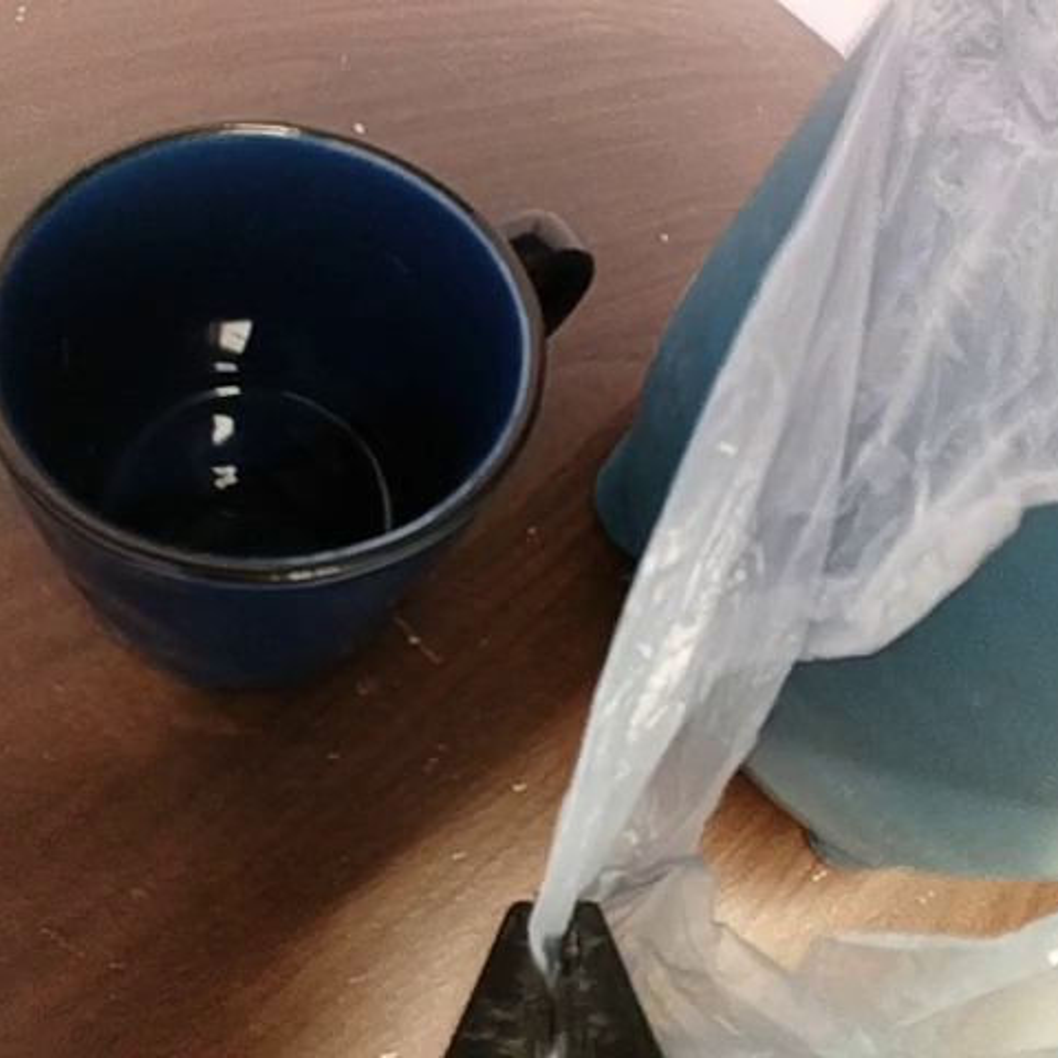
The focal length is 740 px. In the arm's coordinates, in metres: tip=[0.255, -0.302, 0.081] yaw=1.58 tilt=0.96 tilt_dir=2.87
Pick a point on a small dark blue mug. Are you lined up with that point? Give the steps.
Small dark blue mug: pixel (258, 342)
Where the gripper would land if lowered straight down: (436, 922)
Gap right in the picture ~ -0.060 m
Gap up in the picture ~ 0.120 m
Picture right, in the arm's axes = (cos(yaw), sin(yaw)) = (cos(1.58), sin(1.58)) = (-0.009, 1.000)
Picture up, in the arm's axes = (-sin(yaw), cos(yaw)) = (-1.000, -0.009)
Move = gap right * picture right + gap up * picture up = -0.060 * (-0.009, 1.000) + 0.120 * (-1.000, -0.009) = (-0.119, -0.061) m
Target = tip + move = (0.255, -0.302) + (-0.119, -0.061) = (0.136, -0.363) m
Length of the move = sqrt((-0.119)**2 + (-0.061)**2) = 0.134 m
Lined up (within 0.02 m)? 0.134 >= 0.02, so no
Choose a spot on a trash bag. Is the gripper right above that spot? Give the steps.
Trash bag: pixel (979, 340)
Where the gripper would land if lowered straight down: (436, 922)
Gap right in the picture ~ 0.029 m
Gap up in the picture ~ 0.063 m
Picture right, in the arm's axes = (cos(yaw), sin(yaw)) = (cos(1.58), sin(1.58)) = (-0.009, 1.000)
Picture up, in the arm's axes = (-sin(yaw), cos(yaw)) = (-1.000, -0.009)
Move = gap right * picture right + gap up * picture up = 0.029 * (-0.009, 1.000) + 0.063 * (-1.000, -0.009) = (-0.063, 0.028) m
Target = tip + move = (0.255, -0.302) + (-0.063, 0.028) = (0.192, -0.274) m
Length of the move = sqrt((-0.063)**2 + 0.028**2) = 0.069 m
Lined up (within 0.02 m)? 0.069 >= 0.02, so no
